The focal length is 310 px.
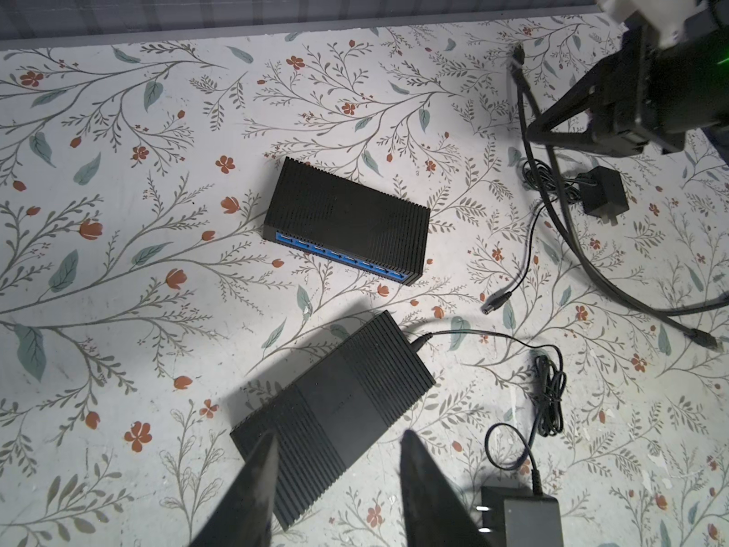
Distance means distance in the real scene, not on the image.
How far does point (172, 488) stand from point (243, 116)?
297 millimetres

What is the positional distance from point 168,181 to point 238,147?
6.8 cm

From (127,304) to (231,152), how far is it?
0.152 m

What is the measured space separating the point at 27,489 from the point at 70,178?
0.206m

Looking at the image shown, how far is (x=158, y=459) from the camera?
0.195m

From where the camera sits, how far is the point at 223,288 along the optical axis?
0.241 meters

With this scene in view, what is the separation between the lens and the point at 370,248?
263 mm

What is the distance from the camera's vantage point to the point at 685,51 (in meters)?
0.230

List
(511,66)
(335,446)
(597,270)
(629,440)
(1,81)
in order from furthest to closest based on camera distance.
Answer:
(511,66) → (597,270) → (629,440) → (1,81) → (335,446)

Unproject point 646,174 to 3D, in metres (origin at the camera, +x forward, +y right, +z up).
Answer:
(0.454, 0.382, 0.126)

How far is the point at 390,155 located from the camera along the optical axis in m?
0.333

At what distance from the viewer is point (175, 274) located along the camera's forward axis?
0.232 meters

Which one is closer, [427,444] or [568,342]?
[427,444]

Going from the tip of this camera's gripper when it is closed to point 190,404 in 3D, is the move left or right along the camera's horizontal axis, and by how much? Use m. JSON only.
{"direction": "left", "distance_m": 0.116}

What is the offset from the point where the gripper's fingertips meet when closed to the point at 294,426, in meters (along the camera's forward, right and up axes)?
(0.111, -0.039, -0.046)

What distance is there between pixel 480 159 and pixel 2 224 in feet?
1.458

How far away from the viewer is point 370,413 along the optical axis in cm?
22.2

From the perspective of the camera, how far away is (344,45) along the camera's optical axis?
1.189ft

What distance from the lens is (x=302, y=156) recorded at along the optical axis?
300 millimetres

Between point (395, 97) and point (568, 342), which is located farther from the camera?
point (395, 97)

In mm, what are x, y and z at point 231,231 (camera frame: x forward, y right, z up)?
(256, -116, 34)

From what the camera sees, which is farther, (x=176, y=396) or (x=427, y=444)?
(x=427, y=444)

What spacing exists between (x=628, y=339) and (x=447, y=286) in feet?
0.700

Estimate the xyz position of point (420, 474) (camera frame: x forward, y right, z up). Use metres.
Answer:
(0.077, 0.013, -0.046)

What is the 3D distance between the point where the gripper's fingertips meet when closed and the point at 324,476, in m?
0.132

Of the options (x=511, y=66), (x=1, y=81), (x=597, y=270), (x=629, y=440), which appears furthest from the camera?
(x=511, y=66)

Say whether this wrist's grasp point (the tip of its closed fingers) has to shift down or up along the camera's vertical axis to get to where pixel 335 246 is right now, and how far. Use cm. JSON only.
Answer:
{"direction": "up", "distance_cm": 7.2}
